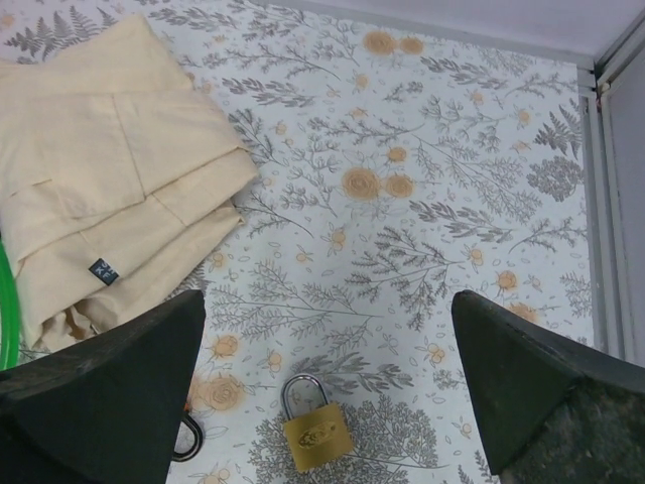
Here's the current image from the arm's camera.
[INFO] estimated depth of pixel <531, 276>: 0.426 m
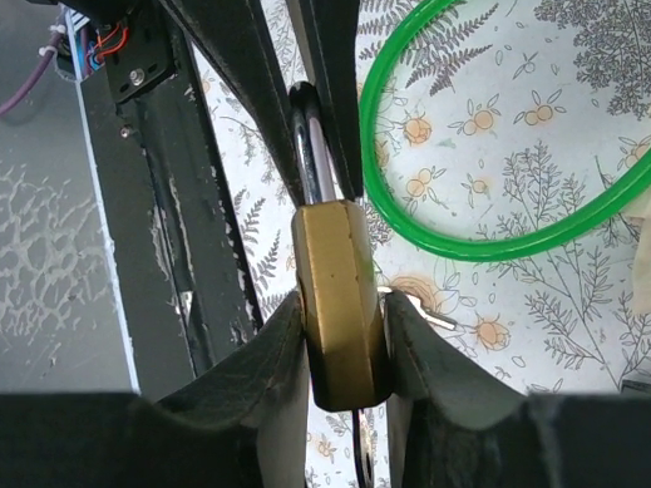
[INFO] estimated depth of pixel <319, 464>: 0.364 m
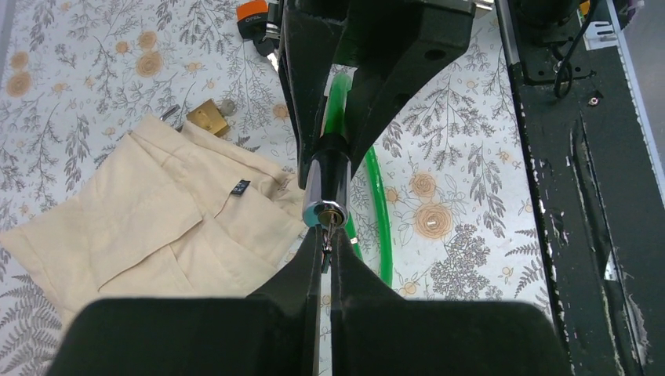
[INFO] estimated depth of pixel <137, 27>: 0.484 m
